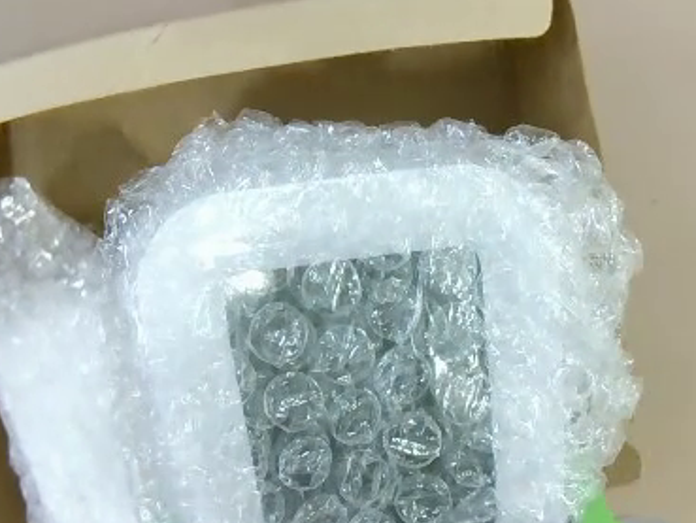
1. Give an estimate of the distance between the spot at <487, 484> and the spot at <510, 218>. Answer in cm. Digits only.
4.3
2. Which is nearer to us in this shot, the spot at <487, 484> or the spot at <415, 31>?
spot at <487, 484>
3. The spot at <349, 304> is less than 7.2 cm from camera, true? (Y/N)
N
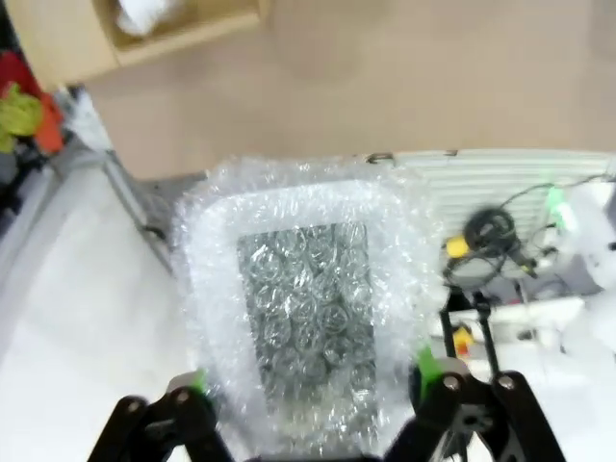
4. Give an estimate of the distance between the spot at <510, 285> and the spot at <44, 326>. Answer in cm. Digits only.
173.8
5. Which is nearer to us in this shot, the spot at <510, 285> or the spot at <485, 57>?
spot at <485, 57>
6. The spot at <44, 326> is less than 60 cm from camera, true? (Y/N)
N
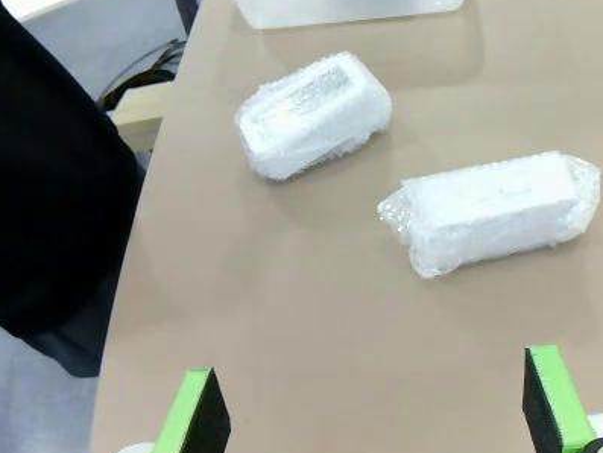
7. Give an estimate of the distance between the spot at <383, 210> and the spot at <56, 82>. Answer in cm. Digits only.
45.3
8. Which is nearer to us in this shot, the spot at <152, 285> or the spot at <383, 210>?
spot at <383, 210>
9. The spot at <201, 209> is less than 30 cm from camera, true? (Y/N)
N
